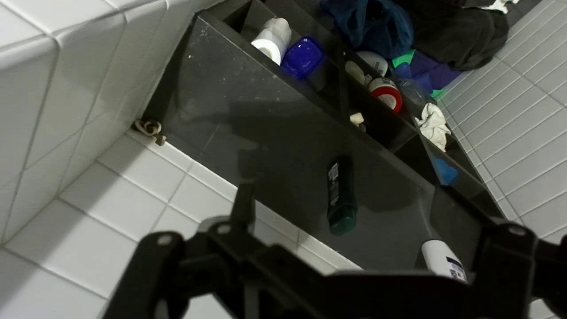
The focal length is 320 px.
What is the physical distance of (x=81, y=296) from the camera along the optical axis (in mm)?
340

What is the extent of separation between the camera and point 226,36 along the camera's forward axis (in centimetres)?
42.8

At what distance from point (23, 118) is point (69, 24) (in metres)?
0.07

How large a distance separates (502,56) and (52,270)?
1390 millimetres

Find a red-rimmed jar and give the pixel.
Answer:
(386, 94)

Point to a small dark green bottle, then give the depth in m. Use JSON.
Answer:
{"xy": [341, 194], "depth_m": 0.434}

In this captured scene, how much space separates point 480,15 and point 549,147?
0.58 metres

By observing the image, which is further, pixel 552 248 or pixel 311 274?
pixel 552 248

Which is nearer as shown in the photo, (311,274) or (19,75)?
(311,274)

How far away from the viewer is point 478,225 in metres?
0.13

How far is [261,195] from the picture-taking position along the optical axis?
577 millimetres

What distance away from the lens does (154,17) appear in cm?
30.0

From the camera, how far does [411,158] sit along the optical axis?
0.75 metres

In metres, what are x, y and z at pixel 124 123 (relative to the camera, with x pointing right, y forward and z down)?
(-0.222, 0.454, -0.050)

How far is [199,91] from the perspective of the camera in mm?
472

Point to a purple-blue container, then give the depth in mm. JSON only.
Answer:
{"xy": [303, 58], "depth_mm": 708}

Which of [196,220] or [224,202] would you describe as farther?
[224,202]

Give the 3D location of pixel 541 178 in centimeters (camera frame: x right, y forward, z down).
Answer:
(61.0, 77.1, 4.5)

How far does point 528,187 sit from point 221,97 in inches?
30.24

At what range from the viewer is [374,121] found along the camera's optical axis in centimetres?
78.0
